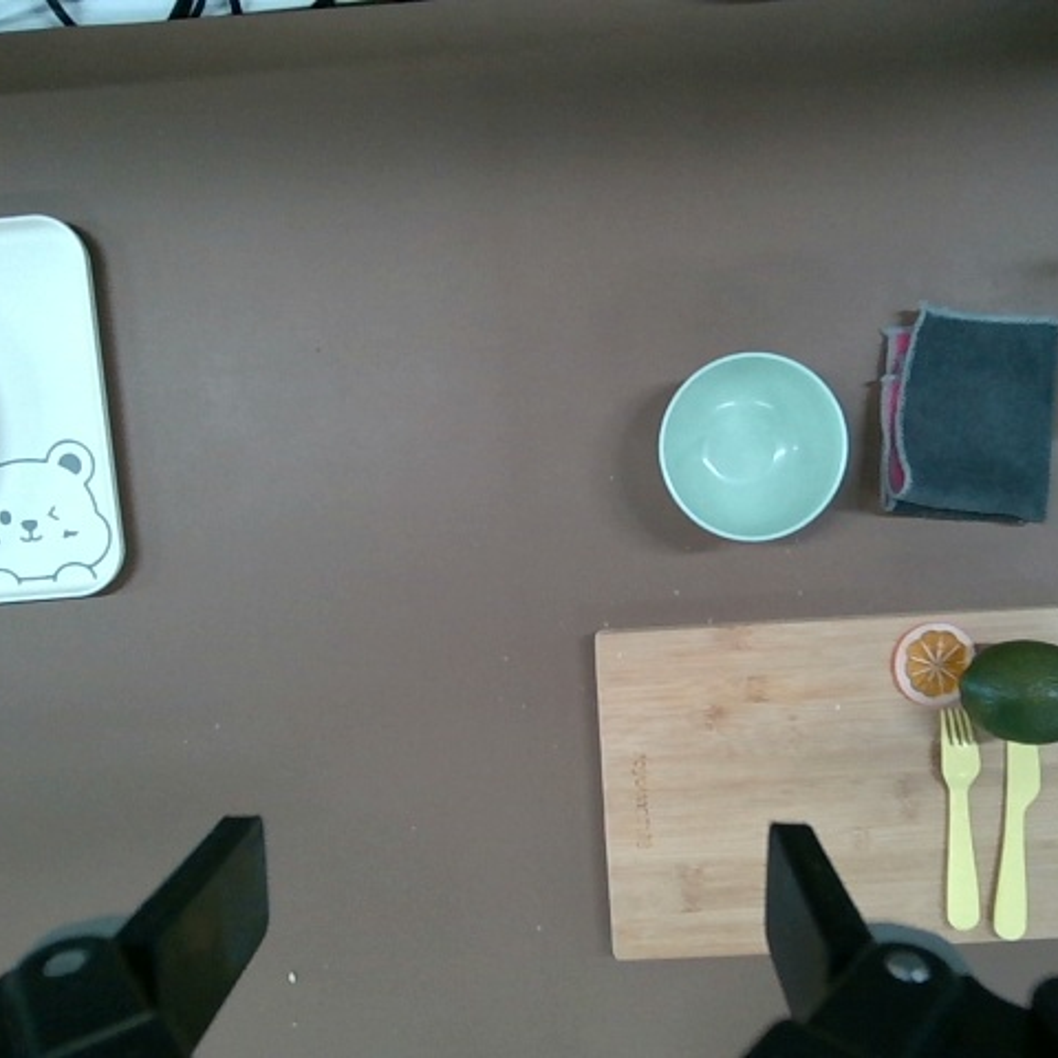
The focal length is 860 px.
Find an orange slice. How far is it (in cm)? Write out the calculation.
Pixel: (935, 651)
Opposite edges: (915, 702), (944, 623)
Size in pixels = sqrt((944 - 915)**2 + (702 - 623)**2) = 84 px
Physical size ~ 5.7 cm
Depth = focal length * physical size / size in pixels = 860 * 5.7 / 84 = 58.4 cm
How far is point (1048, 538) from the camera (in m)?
0.592
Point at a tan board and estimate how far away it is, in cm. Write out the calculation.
Pixel: (739, 728)
Opposite edges: (831, 621), (845, 883)
Size in pixels = sqrt((845 - 831)**2 + (883 - 621)**2) = 262 px
Physical size ~ 18.7 cm
Depth = focal length * physical size / size in pixels = 860 * 18.7 / 262 = 61.4 cm
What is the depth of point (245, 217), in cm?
59.1
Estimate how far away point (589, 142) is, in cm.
58.2
